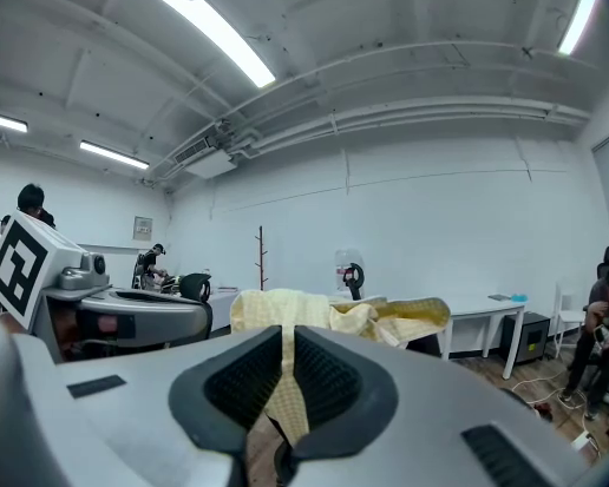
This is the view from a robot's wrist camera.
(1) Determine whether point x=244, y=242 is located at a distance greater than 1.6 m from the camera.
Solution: yes
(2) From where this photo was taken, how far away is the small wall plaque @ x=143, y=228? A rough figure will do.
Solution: 3.3 m
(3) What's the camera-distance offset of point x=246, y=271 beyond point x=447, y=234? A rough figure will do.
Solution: 1.0 m
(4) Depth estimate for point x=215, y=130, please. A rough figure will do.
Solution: 2.4 m
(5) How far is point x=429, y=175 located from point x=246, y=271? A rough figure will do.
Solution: 2.9 m
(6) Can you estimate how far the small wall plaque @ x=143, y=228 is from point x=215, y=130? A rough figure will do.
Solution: 3.0 m
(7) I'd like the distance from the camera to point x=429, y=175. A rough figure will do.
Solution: 1.8 m
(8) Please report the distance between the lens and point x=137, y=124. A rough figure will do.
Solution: 1.9 m
